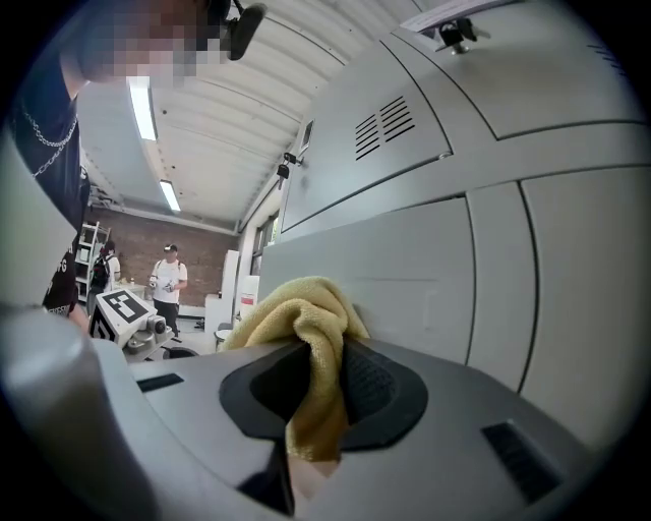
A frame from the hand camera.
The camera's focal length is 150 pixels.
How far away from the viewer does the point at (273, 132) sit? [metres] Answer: 1.44 m
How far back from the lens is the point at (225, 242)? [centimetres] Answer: 413 cm
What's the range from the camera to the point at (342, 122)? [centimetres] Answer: 18 cm
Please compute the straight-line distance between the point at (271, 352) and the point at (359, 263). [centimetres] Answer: 9 cm
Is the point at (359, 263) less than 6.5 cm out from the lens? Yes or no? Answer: No
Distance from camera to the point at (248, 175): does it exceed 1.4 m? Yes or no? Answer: Yes
